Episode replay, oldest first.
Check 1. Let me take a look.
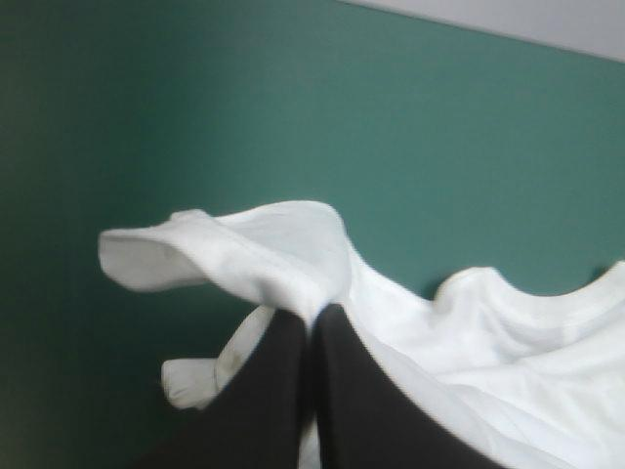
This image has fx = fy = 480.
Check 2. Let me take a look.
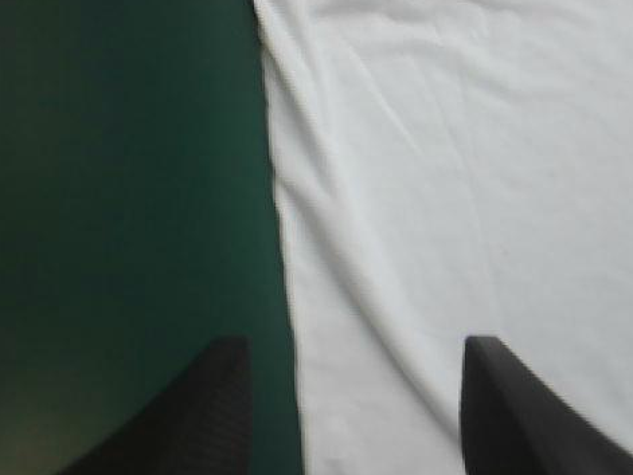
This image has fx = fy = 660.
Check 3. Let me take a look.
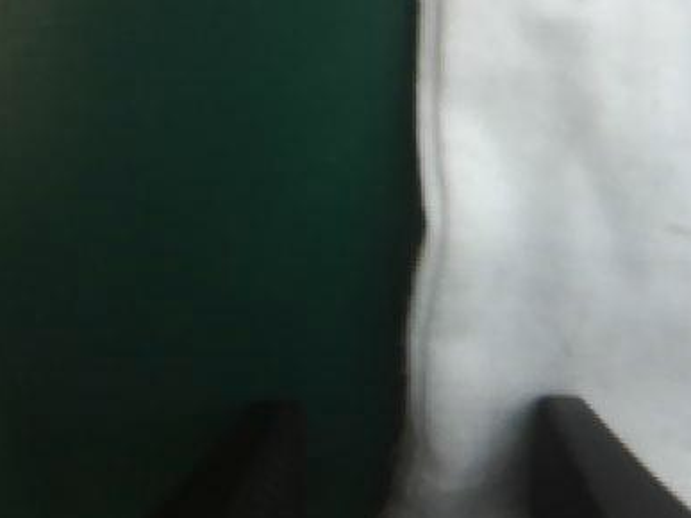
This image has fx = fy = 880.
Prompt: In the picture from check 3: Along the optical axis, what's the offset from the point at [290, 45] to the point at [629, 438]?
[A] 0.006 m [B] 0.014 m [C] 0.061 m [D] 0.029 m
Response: D

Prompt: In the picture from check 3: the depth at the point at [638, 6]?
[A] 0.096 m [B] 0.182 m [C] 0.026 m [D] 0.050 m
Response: A

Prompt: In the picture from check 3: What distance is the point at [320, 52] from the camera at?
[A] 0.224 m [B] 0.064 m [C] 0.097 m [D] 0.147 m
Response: C

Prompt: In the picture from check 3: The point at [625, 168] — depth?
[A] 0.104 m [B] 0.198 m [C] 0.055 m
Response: A

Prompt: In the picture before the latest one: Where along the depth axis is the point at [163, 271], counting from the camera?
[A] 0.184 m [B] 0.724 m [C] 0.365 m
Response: C

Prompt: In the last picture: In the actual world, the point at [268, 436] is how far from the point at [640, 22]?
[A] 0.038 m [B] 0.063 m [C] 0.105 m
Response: B

